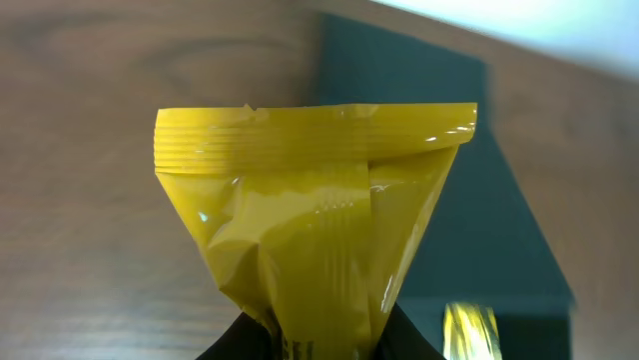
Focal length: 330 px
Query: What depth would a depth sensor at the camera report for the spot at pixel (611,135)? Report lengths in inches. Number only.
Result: 16.1
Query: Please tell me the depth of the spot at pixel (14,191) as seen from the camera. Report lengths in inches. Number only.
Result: 8.3
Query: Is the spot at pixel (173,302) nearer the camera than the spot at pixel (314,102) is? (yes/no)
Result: Yes.
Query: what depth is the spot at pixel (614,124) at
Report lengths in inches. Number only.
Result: 16.3
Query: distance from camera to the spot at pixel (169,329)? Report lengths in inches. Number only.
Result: 9.0
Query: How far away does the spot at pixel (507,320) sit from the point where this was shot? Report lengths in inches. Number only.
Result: 12.5
